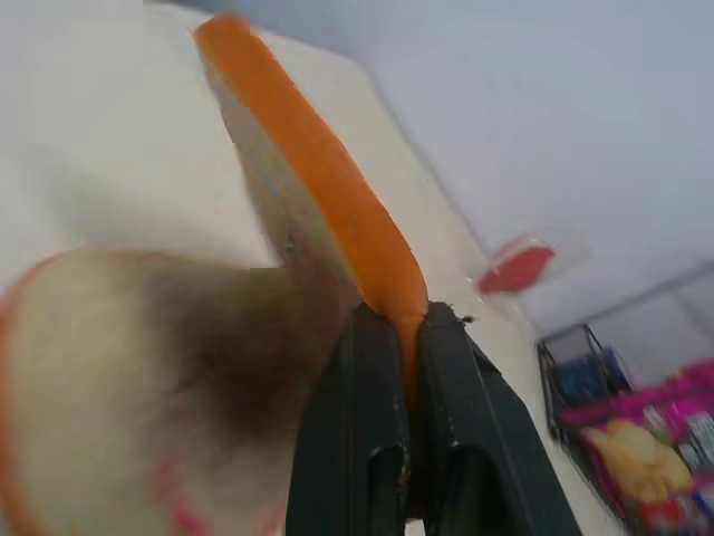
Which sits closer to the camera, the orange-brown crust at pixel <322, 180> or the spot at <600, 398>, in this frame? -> orange-brown crust at pixel <322, 180>
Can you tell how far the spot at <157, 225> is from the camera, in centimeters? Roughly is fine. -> 18
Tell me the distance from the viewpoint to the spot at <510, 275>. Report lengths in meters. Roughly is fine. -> 0.51
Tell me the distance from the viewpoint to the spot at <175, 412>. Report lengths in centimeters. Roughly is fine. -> 12
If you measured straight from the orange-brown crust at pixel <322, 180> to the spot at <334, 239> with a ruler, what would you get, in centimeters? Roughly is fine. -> 1
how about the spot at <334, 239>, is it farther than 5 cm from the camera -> yes
